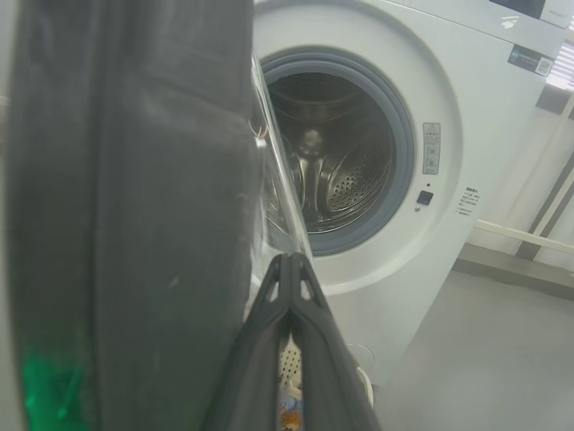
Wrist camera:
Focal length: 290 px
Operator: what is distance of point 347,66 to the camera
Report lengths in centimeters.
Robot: The depth is 45 centimeters.
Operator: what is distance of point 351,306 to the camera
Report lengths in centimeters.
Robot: The depth is 57 centimeters.
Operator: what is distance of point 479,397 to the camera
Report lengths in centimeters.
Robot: The depth is 71 centimeters.
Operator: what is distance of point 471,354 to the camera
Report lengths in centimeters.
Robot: The depth is 85 centimeters.
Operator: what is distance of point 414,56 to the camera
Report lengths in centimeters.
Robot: The depth is 43 centimeters.
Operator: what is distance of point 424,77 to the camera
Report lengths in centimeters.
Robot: The depth is 44 centimeters.
